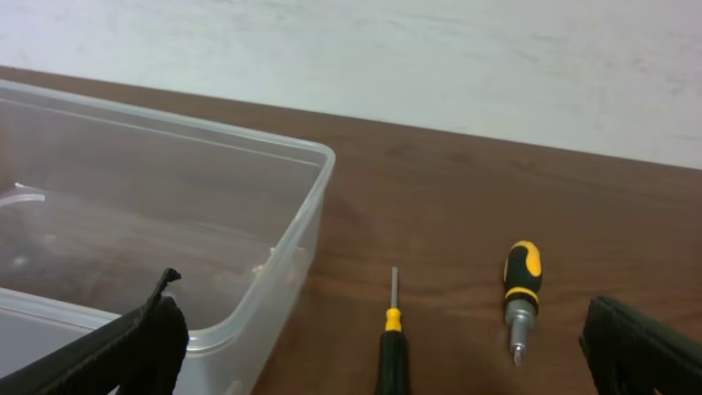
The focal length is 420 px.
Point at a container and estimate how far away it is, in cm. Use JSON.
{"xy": [125, 191], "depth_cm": 35.3}
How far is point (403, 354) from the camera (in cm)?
27.9
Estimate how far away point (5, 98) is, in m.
0.33
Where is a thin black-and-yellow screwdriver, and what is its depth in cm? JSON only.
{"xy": [388, 386], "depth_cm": 25.5}
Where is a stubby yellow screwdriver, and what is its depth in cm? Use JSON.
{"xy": [522, 264], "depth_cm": 34.4}
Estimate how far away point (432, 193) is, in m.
0.47
